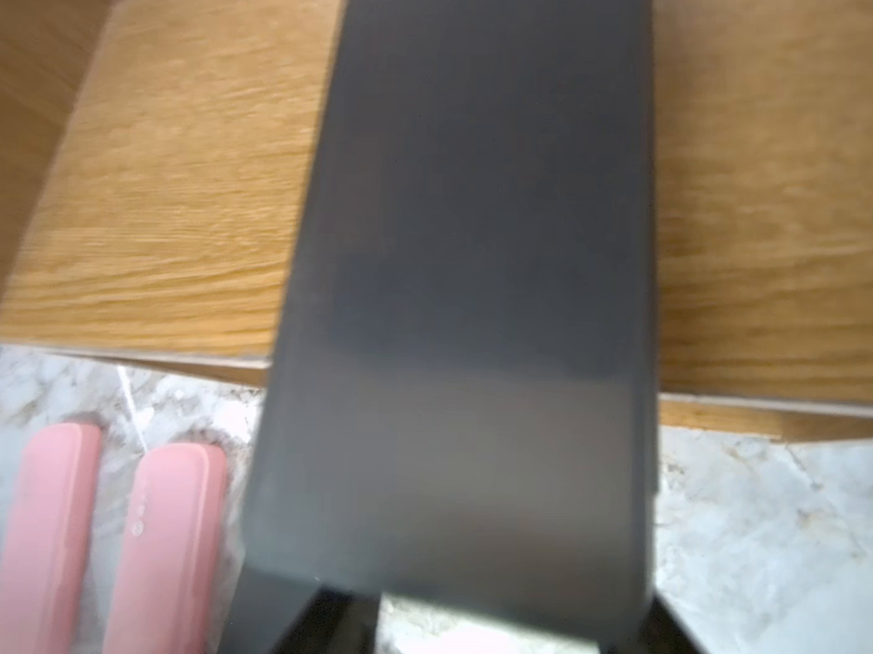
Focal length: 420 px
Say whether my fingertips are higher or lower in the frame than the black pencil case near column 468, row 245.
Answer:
lower
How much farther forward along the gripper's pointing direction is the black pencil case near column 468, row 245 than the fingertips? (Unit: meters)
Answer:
0.012
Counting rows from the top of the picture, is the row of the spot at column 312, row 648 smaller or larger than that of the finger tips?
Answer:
larger
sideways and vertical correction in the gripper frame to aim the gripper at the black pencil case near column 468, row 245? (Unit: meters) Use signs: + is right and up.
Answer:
(-0.004, 0.066)
